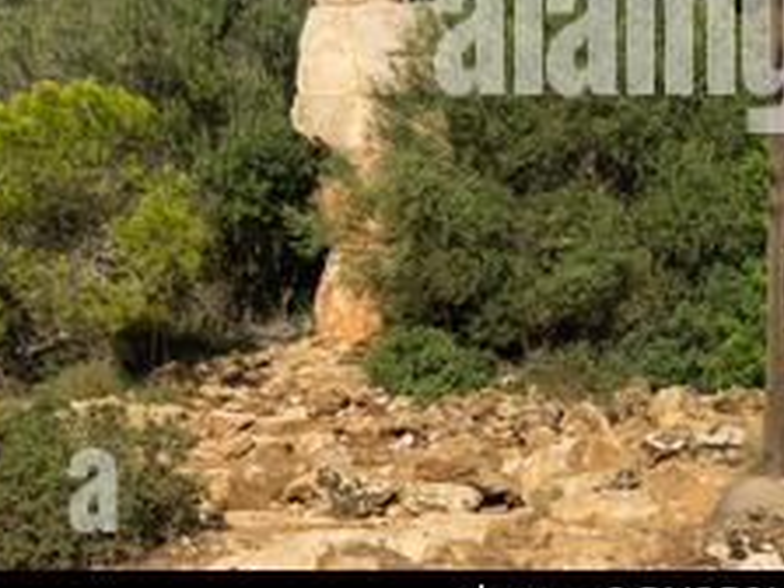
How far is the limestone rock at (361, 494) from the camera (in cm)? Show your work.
Opposite edges: (316, 472), (397, 500)
Actual span ≈ 37.7 cm
Apparent span = √((397 - 316)² + (500 - 472)²) = 86 px
Focal length ≈ 1730 px
Depth = focal length × actual span / apparent span = 1730 × 37.7 / 86 = 758.4 cm
